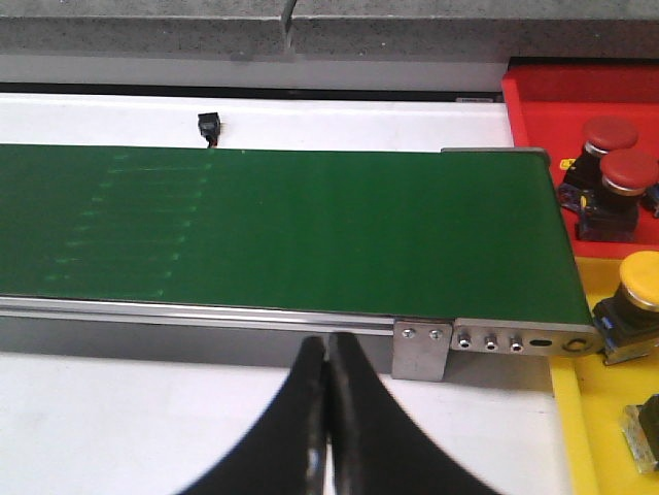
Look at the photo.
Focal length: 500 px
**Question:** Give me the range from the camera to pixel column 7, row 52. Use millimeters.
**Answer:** 570 mm

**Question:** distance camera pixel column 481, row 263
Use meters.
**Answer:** 0.310 m

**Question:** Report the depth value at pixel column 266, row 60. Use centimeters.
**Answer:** 54.1 cm

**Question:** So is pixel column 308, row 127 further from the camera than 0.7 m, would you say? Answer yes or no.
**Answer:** No

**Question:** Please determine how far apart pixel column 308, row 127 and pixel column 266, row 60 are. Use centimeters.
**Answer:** 8.7 cm

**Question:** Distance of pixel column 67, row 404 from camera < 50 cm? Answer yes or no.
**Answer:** Yes

